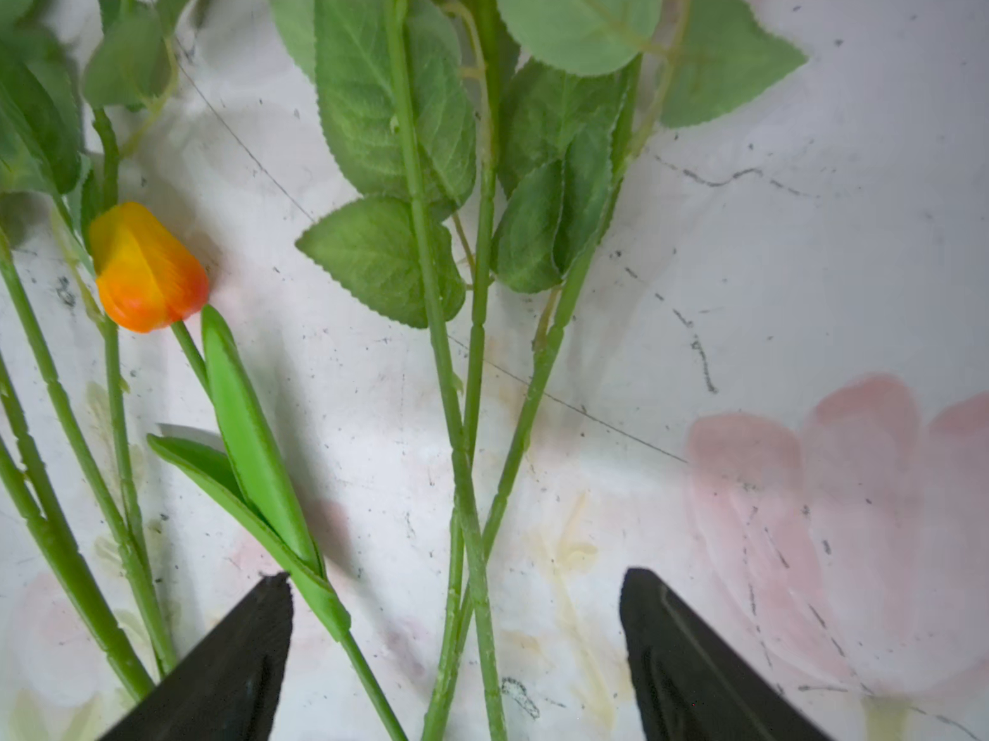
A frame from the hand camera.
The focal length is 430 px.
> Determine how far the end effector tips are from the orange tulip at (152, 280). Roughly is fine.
Around 6 inches.
